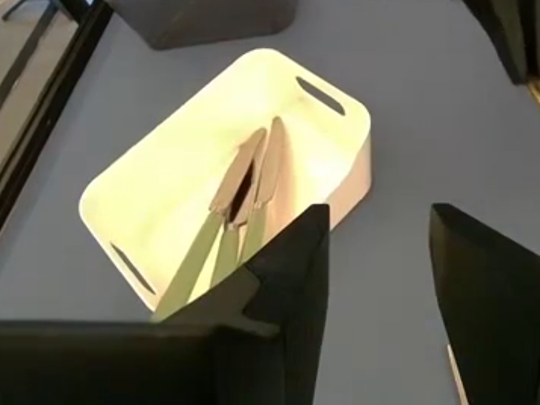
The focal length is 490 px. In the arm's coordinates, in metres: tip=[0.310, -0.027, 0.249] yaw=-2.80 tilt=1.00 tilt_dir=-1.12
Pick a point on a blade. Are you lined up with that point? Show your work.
Blade: at (232, 180)
Spot straight below the gripper: below the picture
Gap right in the picture ≈ -0.132 m
Gap up in the picture ≈ 0.158 m
Picture right, in the arm's axes = (cos(yaw), sin(yaw)) = (cos(-2.80), sin(-2.80)) = (-0.942, -0.335)
Picture up, in the arm's axes = (-sin(yaw), cos(yaw)) = (0.335, -0.942)
Move = gap right * picture right + gap up * picture up = -0.132 * (-0.942, -0.335) + 0.158 * (0.335, -0.942) = (0.177, -0.105) m
Goal = tip + move = (0.310, -0.027) + (0.177, -0.105) = (0.487, -0.132) m
Length of the move = sqrt(0.177^2 + (-0.105)^2) = 0.206 m
Lined up (within 0.02 m)? 0.206 >= 0.02, so no
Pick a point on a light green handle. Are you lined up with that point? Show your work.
Light green handle: at (209, 236)
Spot straight below the gripper: below the picture
Gap right in the picture ≈ -0.132 m
Gap up in the picture ≈ 0.098 m
Picture right, in the arm's axes = (cos(yaw), sin(yaw)) = (cos(-2.80), sin(-2.80)) = (-0.942, -0.335)
Picture up, in the arm's axes = (-sin(yaw), cos(yaw)) = (0.335, -0.942)
Move = gap right * picture right + gap up * picture up = -0.132 * (-0.942, -0.335) + 0.098 * (0.335, -0.942) = (0.157, -0.048) m
Goal = tip + move = (0.310, -0.027) + (0.157, -0.048) = (0.467, -0.075) m
Length of the move = sqrt(0.157^2 + (-0.048)^2) = 0.164 m
Lined up (within 0.02 m)? 0.164 >= 0.02, so no
